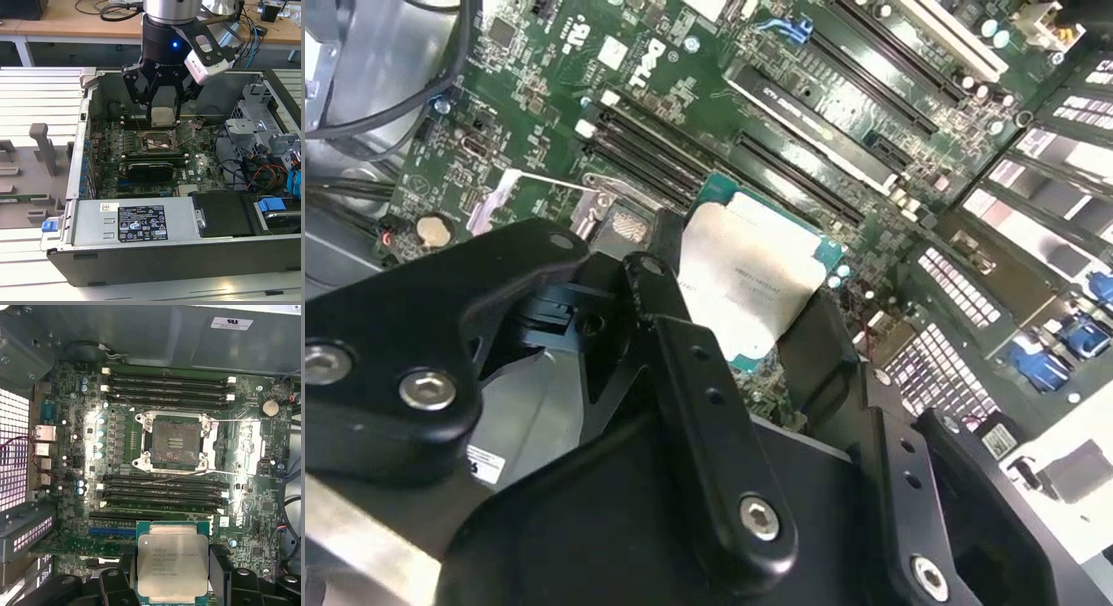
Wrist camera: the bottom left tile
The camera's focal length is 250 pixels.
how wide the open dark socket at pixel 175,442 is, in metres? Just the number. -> 0.087
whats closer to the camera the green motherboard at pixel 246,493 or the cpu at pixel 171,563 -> cpu
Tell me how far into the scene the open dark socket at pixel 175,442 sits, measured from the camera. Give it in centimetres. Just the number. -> 30.6
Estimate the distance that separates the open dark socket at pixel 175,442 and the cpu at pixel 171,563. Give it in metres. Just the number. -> 0.180
